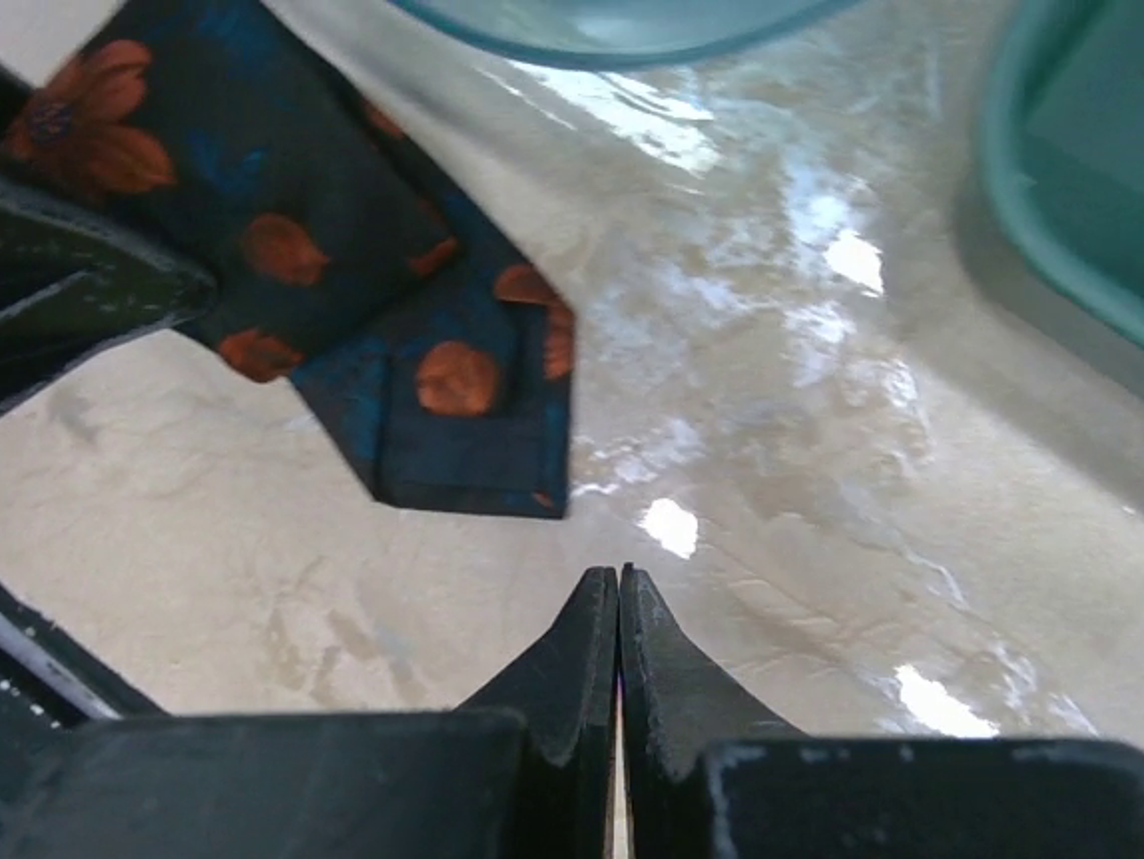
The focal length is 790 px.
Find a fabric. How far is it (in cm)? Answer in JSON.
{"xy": [196, 124], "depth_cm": 15.2}
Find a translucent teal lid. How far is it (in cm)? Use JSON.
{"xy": [580, 34], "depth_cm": 12.2}
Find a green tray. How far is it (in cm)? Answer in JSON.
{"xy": [1113, 140], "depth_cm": 17.2}
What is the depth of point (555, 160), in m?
0.20
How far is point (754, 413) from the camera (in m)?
0.20
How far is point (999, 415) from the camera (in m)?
0.19
